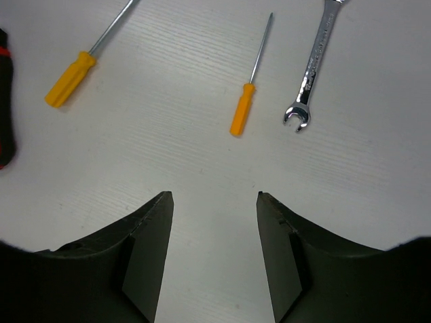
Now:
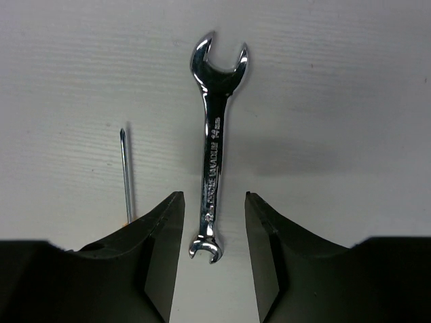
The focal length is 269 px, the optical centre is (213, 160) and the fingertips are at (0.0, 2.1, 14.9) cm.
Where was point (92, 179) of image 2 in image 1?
[236, 48]
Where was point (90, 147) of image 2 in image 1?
[245, 26]
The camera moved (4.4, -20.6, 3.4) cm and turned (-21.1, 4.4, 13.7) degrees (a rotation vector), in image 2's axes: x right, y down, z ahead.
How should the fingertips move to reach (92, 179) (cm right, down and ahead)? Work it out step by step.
Same point in image 1: (236, 48)
Lens distortion: small
Without the rotation = (236, 48) rotated by (21.1, -4.4, -13.7) degrees = (170, -97)
Parallax in y = -97 − 179 = -276 px
Pixels from centre = -97 − 160 = -257 px
Depth = (focal length × move down − pixels from centre × move ahead) / parallax = (269 × (-20.6) − (-257) × 3.4) / (-276) = (-5541.4 − (-873.8)) / (-276) = -4667.6 / (-276) = 16.9 cm
Right of the camera = (x − centre x) × depth / focal length = (92 − 213) × 16.9 / 269 = -7.6 cm
Down from the camera = (y − centre y) × depth / focal length = (179 − 160) × 16.9 / 269 = 1.2 cm
Offset = (right, down, depth) − fingertips = (-7.6, 1.2, 16.9) − (0.0, 2.1, 14.9) = (-7.6, -0.9, 2.0) cm
If I closed now, would that point be between the fingertips? no
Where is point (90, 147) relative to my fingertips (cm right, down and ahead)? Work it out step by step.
Same point in image 1: (245, 26)
Lens distortion: small
Without the rotation = (245, 26) rotated by (21.1, -4.4, -13.7) degrees = (173, -136)
Parallax in y = -136 − 147 = -283 px
Pixels from centre = -136 − 160 = -296 px
Depth = (focal length × move down − pixels from centre × move ahead) / parallax = (269 × (-20.6) − (-296) × 3.4) / (-283) = (-5541.4 − (-1006.4)) / (-283) = -4535 / (-283) = 16.0 cm
Right of the camera = (x − centre x) × depth / focal length = (90 − 213) × 16.0 / 269 = -7.3 cm
Down from the camera = (y − centre y) × depth / focal length = (147 − 160) × 16.0 / 269 = -0.8 cm
Offset = (right, down, depth) − fingertips = (-7.3, -0.8, 16.0) − (0.0, 2.1, 14.9) = (-7.3, -2.9, 1.1) cm
If I closed now, would that point be between the fingertips? no
